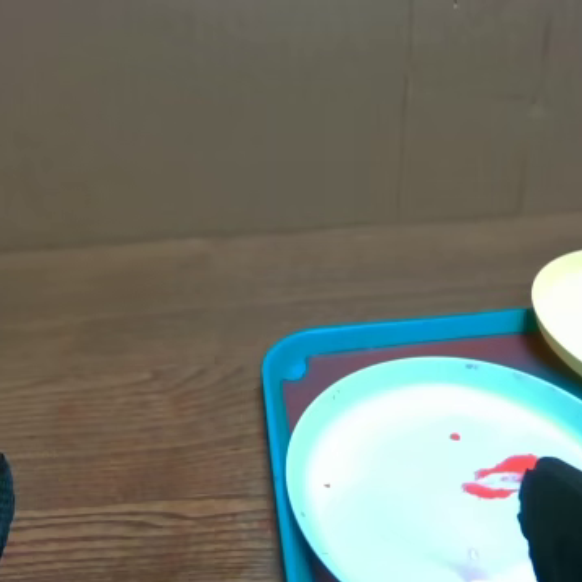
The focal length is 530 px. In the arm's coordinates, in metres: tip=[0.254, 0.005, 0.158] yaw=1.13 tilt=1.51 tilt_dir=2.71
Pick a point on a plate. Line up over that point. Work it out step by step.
Plate: at (420, 438)
Where the gripper would land: below the image
Error right in the image: about 0.083 m
Error up in the image: about 0.171 m
Image right, in the arm's axes = (cos(yaw), sin(yaw)) = (cos(1.13), sin(1.13)) = (0.427, 0.904)
Image up, in the arm's axes = (-sin(yaw), cos(yaw)) = (-0.904, 0.427)
Move = error right * image right + error up * image up = 0.083 * (0.427, 0.904) + 0.171 * (-0.904, 0.427) = (-0.119, 0.148) m
Target = tip + move = (0.254, 0.005) + (-0.119, 0.148) = (0.135, 0.153) m
Distance to move = sqrt((-0.119)^2 + 0.148^2) = 0.190 m
Lined up to begin with (within 0.02 m)? 0.190 >= 0.02, so no
